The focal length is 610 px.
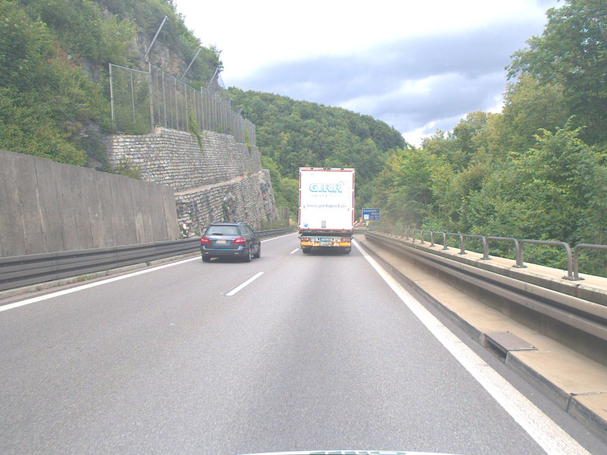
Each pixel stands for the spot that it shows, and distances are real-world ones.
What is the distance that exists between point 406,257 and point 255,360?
16658mm

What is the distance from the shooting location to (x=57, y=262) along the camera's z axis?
1493cm

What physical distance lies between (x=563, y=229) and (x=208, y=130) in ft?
93.5

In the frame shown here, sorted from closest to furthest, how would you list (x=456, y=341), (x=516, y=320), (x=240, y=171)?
(x=456, y=341)
(x=516, y=320)
(x=240, y=171)

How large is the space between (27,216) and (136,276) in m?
3.31

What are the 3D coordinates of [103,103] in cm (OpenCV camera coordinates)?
(-929, -546, 2870)

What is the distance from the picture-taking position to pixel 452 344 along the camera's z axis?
25.5ft

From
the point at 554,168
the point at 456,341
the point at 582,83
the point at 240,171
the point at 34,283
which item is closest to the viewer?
the point at 456,341

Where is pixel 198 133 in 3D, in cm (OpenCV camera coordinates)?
(-706, -603, 4147)

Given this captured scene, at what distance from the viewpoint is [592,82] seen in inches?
1357

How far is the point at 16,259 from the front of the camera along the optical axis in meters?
13.0

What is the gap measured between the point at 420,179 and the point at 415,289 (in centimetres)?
3647

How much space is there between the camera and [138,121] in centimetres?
3082

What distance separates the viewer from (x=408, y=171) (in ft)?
188

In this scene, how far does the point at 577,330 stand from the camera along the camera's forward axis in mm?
6648

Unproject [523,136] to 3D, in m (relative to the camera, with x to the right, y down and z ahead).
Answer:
(19.06, -7.55, 52.35)

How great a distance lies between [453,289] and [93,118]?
20.0 meters

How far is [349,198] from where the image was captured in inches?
1078

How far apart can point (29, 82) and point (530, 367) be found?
2101 cm

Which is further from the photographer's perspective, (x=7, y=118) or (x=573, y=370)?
(x=7, y=118)

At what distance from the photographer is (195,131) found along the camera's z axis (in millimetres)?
40609

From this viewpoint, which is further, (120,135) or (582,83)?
(582,83)

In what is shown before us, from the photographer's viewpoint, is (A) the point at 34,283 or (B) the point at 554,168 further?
(B) the point at 554,168
